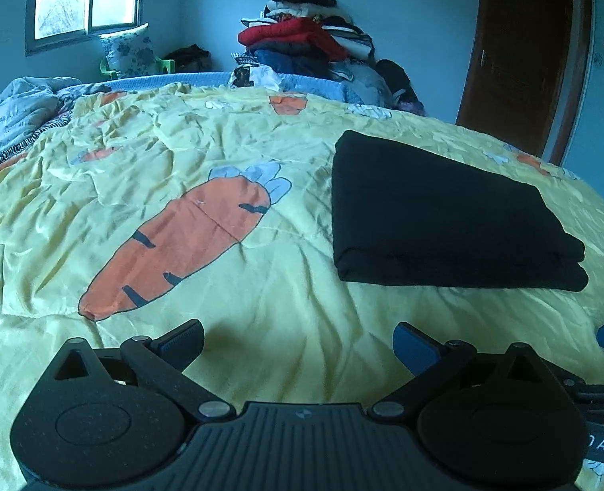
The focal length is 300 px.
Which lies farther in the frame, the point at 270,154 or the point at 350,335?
the point at 270,154

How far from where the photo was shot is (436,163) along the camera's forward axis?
30.7 centimetres

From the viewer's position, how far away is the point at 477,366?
3.17 inches

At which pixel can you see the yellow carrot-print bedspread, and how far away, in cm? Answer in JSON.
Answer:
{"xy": [266, 304], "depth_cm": 17.6}

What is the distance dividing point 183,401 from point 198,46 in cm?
307.0

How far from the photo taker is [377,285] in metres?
0.19

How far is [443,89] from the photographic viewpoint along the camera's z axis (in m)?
2.02

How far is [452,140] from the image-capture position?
1.680 feet

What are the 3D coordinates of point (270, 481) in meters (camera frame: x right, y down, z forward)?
(-0.005, 0.040, 0.039)

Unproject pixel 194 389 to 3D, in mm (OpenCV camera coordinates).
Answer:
(-27, 36, 66)

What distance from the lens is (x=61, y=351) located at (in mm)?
70

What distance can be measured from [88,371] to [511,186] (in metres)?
0.41

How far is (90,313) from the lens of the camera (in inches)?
5.91

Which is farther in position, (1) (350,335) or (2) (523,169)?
(2) (523,169)

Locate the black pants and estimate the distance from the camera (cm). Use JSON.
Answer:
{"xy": [438, 221], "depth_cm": 22.7}

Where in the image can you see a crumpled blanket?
(19, 109)

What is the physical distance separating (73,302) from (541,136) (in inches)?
118.88

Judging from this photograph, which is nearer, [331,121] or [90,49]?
[331,121]

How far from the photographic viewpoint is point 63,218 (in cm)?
21.3

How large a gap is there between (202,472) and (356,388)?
0.11 metres
